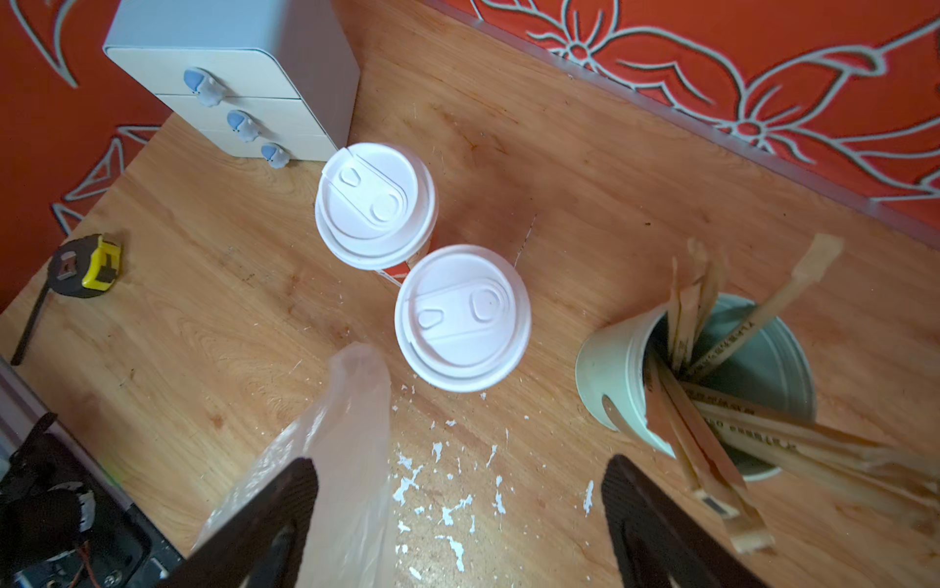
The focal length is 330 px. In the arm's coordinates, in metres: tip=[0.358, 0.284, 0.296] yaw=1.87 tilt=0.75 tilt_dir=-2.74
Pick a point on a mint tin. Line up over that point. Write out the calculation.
Mint tin: pixel (610, 371)
Going straight down, the gripper lands at: (485, 411)
Error right in the image ≈ 0.101 m
Error up in the image ≈ 0.036 m
Image right, in the arm's axes = (cos(yaw), sin(yaw)) = (cos(1.87), sin(1.87)) = (-0.295, 0.956)
Image up, in the arm's axes = (-sin(yaw), cos(yaw)) = (-0.956, -0.295)
Move = error right × image right + error up × image up = 0.101 × (-0.295, 0.956) + 0.036 × (-0.956, -0.295) = (-0.064, 0.086) m
New position = tip + move = (0.358, 0.284) + (-0.064, 0.086) = (0.294, 0.370) m
Length of the move = √((-0.064)² + 0.086²) = 0.107 m
Lined up already (within 0.02 m)? 0.107 ≥ 0.02, so no
